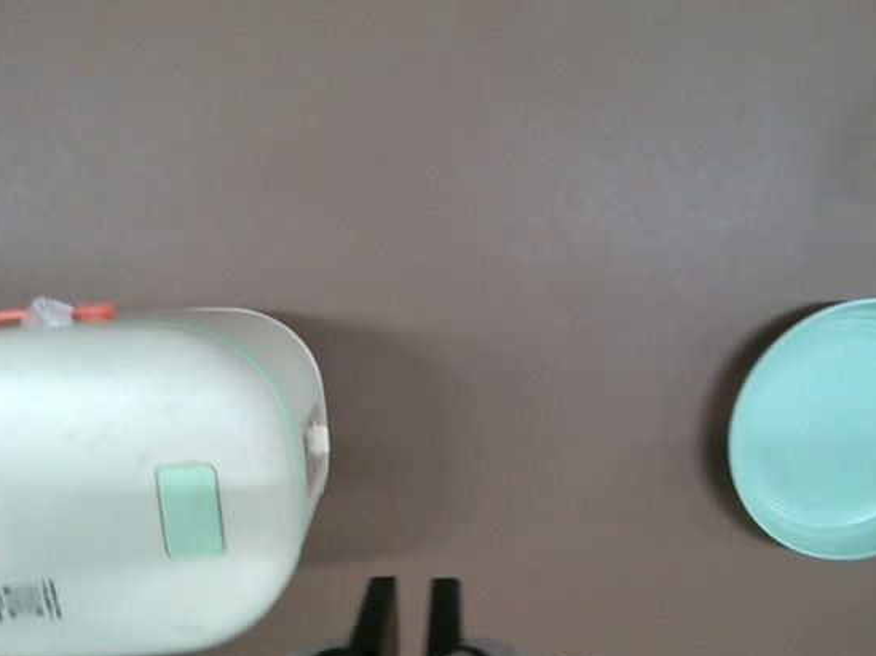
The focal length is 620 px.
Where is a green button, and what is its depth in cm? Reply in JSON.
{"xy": [187, 486], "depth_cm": 26.8}
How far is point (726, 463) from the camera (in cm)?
47.2
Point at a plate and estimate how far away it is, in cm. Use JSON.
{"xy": [846, 415], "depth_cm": 46.1}
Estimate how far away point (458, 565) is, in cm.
47.8
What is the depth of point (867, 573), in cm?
49.6
